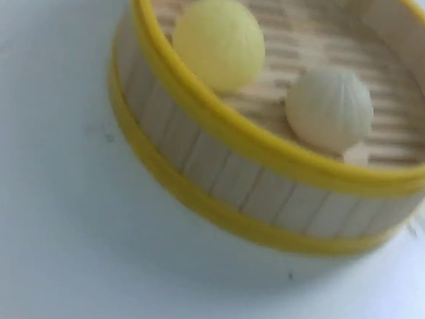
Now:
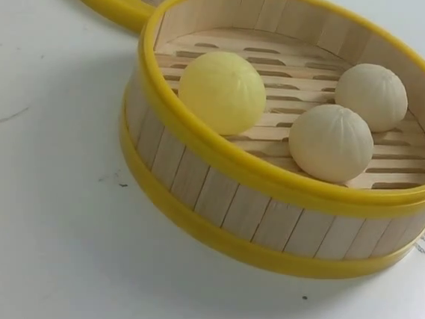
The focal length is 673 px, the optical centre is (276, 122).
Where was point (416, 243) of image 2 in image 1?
[408, 224]
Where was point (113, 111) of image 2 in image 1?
[102, 51]
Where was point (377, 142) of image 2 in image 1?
[377, 111]
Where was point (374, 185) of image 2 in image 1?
[370, 157]
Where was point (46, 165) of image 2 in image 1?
[26, 107]
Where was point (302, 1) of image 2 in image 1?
out of view
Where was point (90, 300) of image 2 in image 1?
[63, 260]
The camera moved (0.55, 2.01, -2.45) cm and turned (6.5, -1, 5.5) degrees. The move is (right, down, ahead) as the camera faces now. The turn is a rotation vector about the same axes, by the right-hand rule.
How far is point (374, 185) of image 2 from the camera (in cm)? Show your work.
Match in image 1: (370, 157)
Lens distortion: small
Corrected for the turn = (370, 157) rotated by (-6.5, 1, -5.5) degrees = (390, 224)
Disparity in y = 224 - 185 = 39 px
Pixels from centre = 224 - 122 = 102 px
Depth = (focal length * move down - pixels from centre * move ahead) / disparity = (673 * 2.01 - 102 * (-2.45)) / 39 = (1352.73 - (-249.9)) / 39 = 1602.63 / 39 = 41.1 cm
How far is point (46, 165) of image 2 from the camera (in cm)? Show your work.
Match in image 1: (26, 107)
Lens distortion: small
Corrected for the turn = (26, 107) rotated by (-6.5, 1, -5.5) degrees = (41, 207)
Disparity in y = 207 - 165 = 42 px
Pixels from centre = 207 - 122 = 85 px
Depth = (focal length * move down - pixels from centre * move ahead) / disparity = (673 * 2.01 - 85 * (-2.45)) / 42 = (1352.73 - (-208.25)) / 42 = 1560.98 / 42 = 37.2 cm
